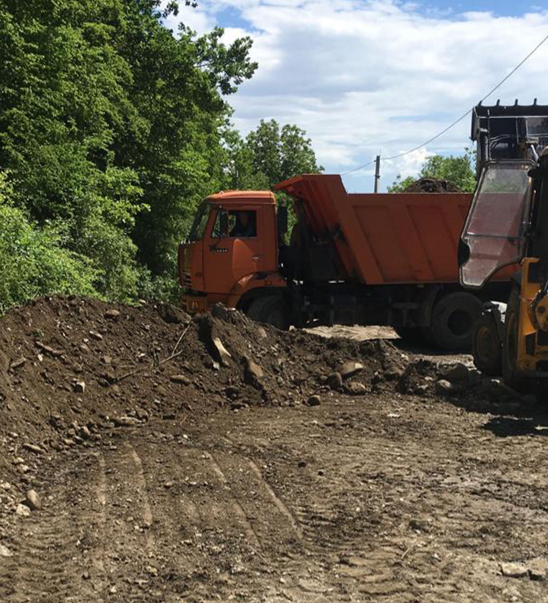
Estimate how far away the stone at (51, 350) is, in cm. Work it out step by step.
Endpoints: (34, 343), (63, 355)
Real size: about 30.2 cm
Size in the image = sqrt((63 - 34)^2 + (355 - 343)^2) = 31 px
Focal length: about 870 px
Distance from the camera = focal length * real size / size in the image = 870 * 30.2 / 31 = 847.5 cm
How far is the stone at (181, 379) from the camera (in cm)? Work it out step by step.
Endpoints: (170, 377), (190, 382)
Real size: about 22.9 cm
Size in the image = sqrt((190 - 170)^2 + (382 - 377)^2) = 21 px
Distance from the camera = focal length * real size / size in the image = 870 * 22.9 / 21 = 948.7 cm
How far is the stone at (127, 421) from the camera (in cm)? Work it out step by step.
Endpoints: (110, 420), (140, 421)
Real size: about 28.7 cm
Size in the image = sqrt((140 - 110)^2 + (421 - 420)^2) = 30 px
Distance from the camera = focal length * real size / size in the image = 870 * 28.7 / 30 = 832.3 cm
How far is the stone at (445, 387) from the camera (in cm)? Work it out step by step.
Endpoints: (434, 387), (454, 387)
Real size: about 22.4 cm
Size in the image = 454 - 434 = 20 px
Distance from the camera = focal length * real size / size in the image = 870 * 22.4 / 20 = 974.4 cm
